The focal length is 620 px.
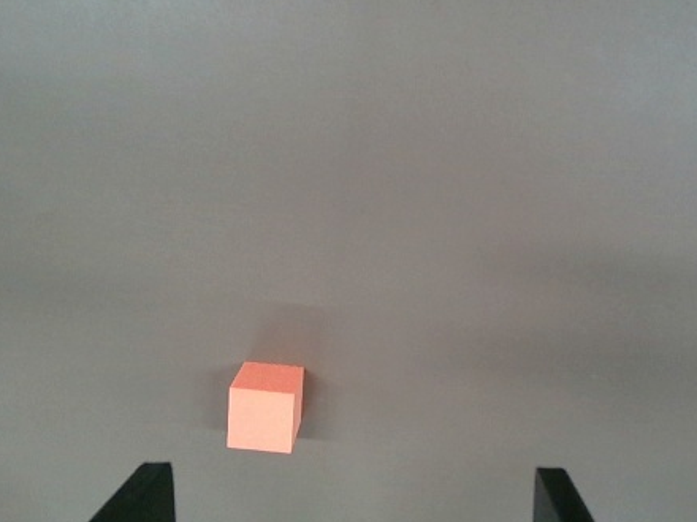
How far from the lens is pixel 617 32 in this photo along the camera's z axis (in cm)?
51.6

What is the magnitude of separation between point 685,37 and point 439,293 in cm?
31.9

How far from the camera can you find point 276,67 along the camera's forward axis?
54.6 centimetres

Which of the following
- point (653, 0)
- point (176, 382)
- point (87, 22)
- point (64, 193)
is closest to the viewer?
point (653, 0)

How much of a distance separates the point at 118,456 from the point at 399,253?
367mm

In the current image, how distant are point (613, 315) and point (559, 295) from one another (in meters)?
0.06

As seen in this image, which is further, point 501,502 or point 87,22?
point 501,502

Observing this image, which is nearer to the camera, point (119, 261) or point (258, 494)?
point (119, 261)

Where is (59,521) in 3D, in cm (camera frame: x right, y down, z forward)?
(-31.1, 28.2, 68.8)

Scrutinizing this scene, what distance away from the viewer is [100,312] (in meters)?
0.62

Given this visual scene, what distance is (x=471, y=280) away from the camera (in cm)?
58.4

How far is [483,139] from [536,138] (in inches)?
1.88

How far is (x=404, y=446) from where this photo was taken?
0.64 meters

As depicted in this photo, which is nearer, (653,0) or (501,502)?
(653,0)

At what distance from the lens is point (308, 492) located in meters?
0.66

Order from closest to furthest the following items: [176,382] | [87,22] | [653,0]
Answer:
[653,0]
[87,22]
[176,382]

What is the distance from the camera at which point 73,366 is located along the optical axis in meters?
0.64

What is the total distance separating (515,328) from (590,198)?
5.67 inches

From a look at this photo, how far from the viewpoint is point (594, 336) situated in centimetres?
59.0

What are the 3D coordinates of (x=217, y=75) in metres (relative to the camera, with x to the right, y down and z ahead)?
(-0.115, -0.165, 0.552)

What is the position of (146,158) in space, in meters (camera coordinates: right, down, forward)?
(-0.184, -0.094, 0.576)

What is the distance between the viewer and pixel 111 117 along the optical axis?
569mm

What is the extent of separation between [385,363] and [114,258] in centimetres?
28.0
